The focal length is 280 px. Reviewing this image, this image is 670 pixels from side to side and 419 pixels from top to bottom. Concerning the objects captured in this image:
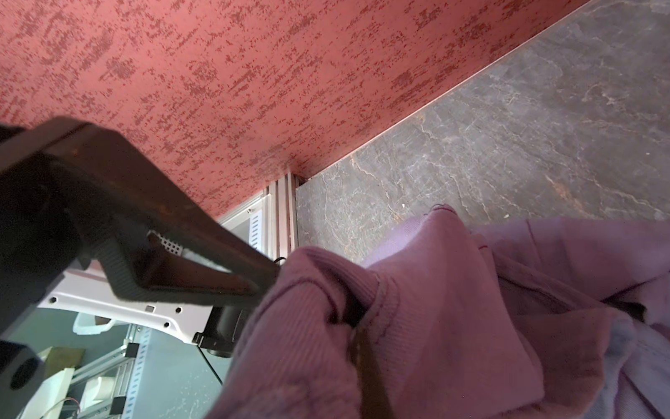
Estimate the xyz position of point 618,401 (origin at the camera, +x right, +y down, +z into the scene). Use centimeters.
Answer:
(24.7, 15.5, 25.0)

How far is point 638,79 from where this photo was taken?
333 millimetres

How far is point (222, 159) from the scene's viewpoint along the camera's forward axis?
1.940ft

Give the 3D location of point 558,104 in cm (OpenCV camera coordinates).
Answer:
(31.0, -13.5, 37.5)

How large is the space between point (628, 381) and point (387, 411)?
32.6 centimetres

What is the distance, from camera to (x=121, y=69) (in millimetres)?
418

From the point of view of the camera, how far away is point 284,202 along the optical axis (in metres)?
0.63

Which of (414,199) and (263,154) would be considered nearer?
(414,199)

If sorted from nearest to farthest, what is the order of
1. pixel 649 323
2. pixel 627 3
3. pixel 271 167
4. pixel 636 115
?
pixel 649 323 → pixel 636 115 → pixel 627 3 → pixel 271 167

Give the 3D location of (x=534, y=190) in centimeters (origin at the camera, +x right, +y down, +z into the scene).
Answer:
(25.5, -2.3, 35.4)

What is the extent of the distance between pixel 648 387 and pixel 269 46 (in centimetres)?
56.3

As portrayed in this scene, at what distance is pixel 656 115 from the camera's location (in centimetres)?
30.9

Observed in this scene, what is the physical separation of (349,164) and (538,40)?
0.37m

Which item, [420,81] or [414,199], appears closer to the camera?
[414,199]

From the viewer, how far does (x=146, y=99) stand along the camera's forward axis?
46.0cm

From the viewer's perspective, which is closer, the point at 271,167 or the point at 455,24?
the point at 455,24

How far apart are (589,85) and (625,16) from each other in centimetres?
11.3

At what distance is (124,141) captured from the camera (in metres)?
0.10

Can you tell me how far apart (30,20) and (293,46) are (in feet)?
1.10

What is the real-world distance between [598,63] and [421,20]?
0.25 m

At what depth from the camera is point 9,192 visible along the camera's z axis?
0.07 metres

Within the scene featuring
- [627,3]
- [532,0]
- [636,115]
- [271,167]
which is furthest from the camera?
[271,167]

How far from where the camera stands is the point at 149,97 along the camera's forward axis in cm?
45.8
